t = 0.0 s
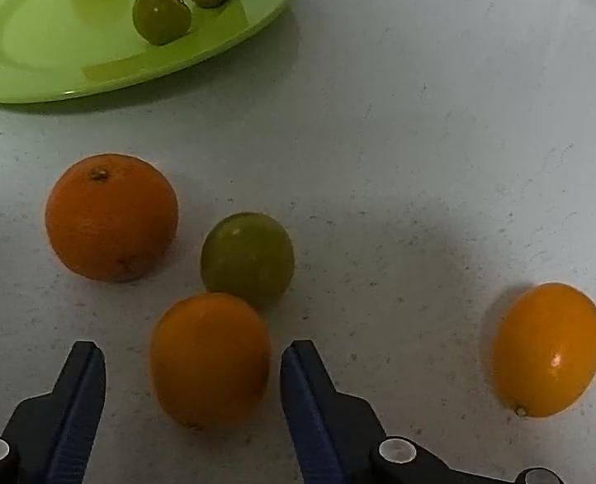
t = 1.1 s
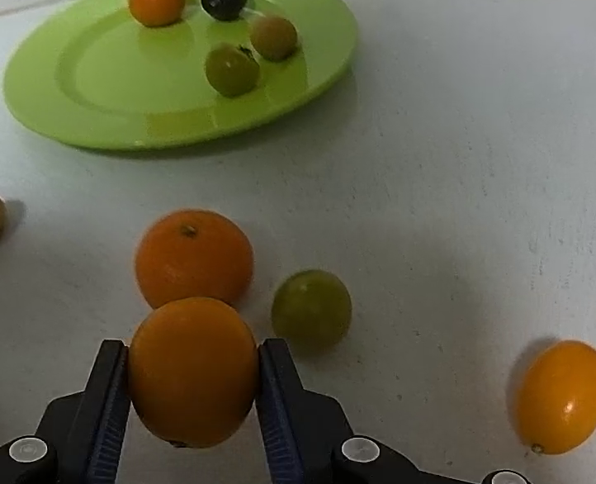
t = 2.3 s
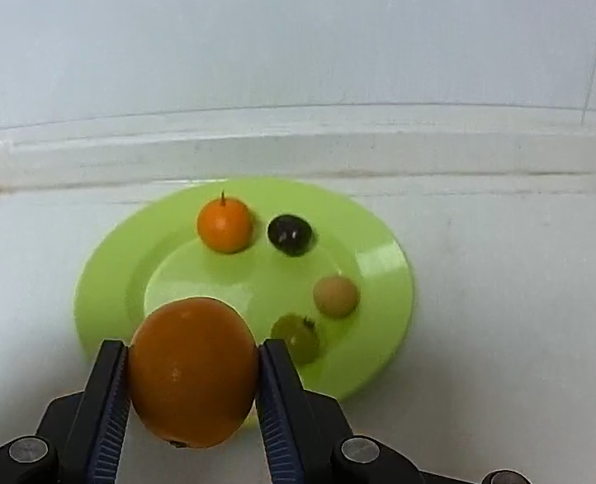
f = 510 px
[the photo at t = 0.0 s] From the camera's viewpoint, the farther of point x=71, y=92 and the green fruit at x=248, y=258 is point x=71, y=92.
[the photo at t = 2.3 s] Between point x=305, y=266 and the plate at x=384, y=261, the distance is 5.4 cm.
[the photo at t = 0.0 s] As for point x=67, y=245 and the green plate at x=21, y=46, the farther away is the green plate at x=21, y=46.
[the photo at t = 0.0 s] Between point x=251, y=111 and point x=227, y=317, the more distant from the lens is point x=251, y=111.
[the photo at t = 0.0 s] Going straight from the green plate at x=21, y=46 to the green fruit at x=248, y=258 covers 19.9 cm.
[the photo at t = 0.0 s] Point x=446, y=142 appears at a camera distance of 19.6 cm.
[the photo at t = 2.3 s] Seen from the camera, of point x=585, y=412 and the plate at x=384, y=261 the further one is the plate at x=384, y=261.
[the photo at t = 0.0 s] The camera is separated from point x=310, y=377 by 10.1 cm.
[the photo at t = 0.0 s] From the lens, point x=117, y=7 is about 25.3 cm away.
